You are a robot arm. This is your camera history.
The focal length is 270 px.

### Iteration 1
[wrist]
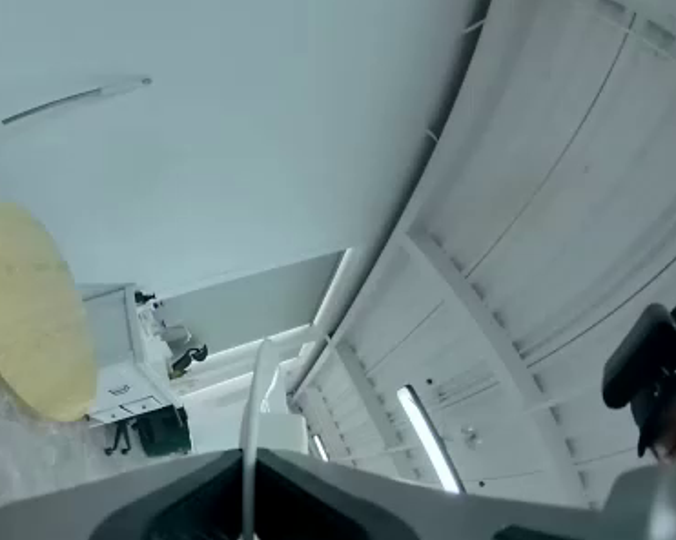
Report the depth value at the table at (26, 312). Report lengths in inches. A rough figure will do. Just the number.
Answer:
12

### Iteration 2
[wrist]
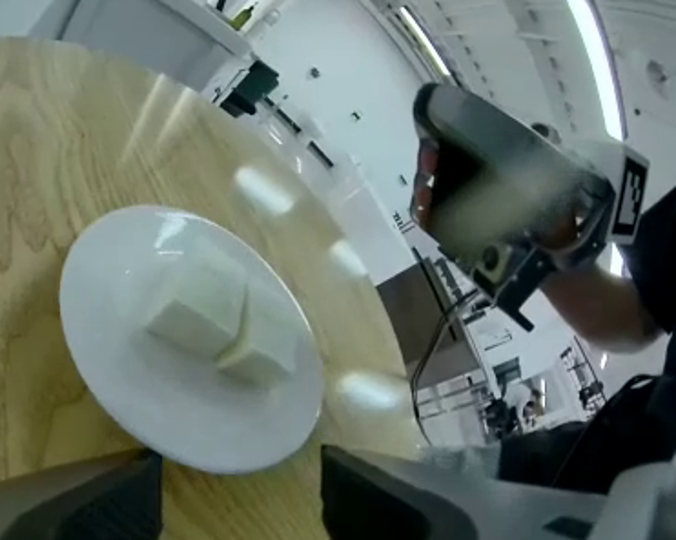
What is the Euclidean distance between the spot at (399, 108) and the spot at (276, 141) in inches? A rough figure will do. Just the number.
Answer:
94
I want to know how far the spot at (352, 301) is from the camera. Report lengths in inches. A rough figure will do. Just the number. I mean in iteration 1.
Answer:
117
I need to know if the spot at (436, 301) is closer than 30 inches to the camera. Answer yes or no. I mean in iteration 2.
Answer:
no
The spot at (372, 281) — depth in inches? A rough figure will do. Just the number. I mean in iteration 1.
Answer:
97
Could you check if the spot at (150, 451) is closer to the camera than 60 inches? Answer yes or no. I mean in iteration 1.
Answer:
no
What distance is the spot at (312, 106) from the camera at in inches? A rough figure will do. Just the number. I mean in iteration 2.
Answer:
168
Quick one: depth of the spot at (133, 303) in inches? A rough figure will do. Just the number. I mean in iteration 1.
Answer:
46
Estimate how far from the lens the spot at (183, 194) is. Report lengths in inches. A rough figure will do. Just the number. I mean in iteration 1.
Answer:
43
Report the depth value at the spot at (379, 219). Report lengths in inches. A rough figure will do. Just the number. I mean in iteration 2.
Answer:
113
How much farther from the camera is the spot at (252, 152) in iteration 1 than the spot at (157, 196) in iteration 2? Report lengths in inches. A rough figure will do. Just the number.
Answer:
40
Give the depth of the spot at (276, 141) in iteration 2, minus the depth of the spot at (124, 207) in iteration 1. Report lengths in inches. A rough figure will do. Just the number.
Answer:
90
